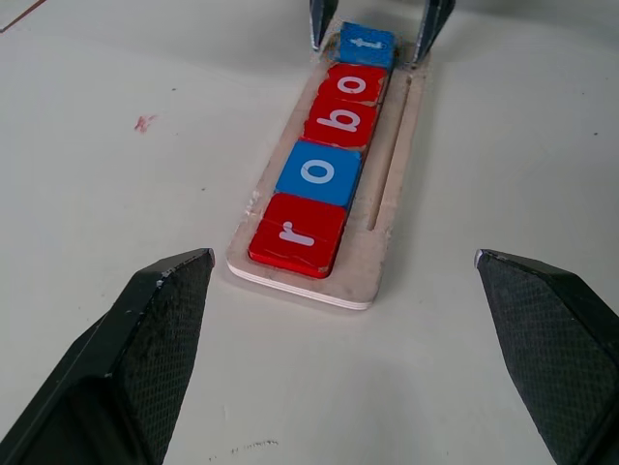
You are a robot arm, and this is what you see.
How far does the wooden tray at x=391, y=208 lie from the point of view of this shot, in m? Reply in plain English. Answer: The estimated depth of the wooden tray at x=391, y=208 from the camera is 0.157 meters.
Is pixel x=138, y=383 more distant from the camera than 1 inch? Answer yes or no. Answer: yes
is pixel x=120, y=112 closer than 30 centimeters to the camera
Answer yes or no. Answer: yes
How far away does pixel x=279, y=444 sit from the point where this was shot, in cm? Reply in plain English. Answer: Looking through the camera, pixel x=279, y=444 is about 11.5 centimeters away.
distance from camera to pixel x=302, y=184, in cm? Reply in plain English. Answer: The z-distance from the camera to pixel x=302, y=184 is 15.7 centimeters.
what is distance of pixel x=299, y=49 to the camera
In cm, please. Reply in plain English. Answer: The z-distance from the camera to pixel x=299, y=49 is 22.6 centimeters.
